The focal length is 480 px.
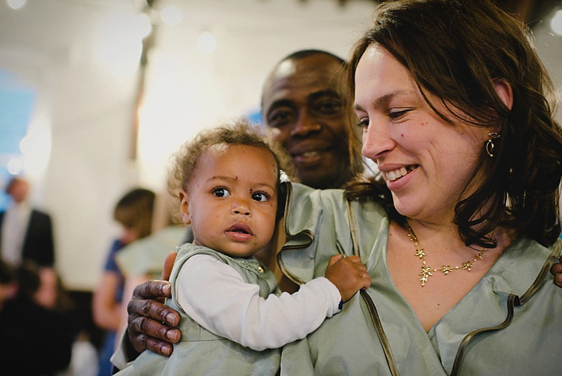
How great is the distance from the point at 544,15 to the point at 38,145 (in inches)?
229

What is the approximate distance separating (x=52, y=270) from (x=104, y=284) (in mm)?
679

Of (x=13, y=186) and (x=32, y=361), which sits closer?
(x=32, y=361)

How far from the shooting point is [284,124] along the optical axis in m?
2.24

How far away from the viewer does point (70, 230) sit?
5.34 meters

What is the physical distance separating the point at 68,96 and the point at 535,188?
17.5 ft

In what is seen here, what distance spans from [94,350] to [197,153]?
424 cm

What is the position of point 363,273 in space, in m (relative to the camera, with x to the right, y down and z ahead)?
(0.22, 0.23, 1.29)

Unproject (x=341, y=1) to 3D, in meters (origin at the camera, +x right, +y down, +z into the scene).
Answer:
(0.74, -2.29, 5.98)

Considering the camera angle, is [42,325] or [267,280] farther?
[42,325]

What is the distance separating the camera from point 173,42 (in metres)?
5.59

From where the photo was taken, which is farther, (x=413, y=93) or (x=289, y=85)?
(x=289, y=85)

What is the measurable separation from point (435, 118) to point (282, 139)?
1031 millimetres

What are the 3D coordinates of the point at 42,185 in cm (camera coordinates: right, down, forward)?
(-271, -3, 534)

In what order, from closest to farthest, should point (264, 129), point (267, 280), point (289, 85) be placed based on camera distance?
point (267, 280)
point (264, 129)
point (289, 85)

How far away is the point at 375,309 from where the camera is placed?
48.9 inches

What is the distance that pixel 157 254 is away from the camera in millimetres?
4466

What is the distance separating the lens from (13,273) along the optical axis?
4920 mm

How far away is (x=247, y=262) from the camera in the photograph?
139cm

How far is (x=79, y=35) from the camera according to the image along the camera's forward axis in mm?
5620

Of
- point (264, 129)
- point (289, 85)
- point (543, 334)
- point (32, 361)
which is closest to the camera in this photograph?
point (543, 334)

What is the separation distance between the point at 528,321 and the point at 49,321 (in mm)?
4849

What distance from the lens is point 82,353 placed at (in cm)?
486
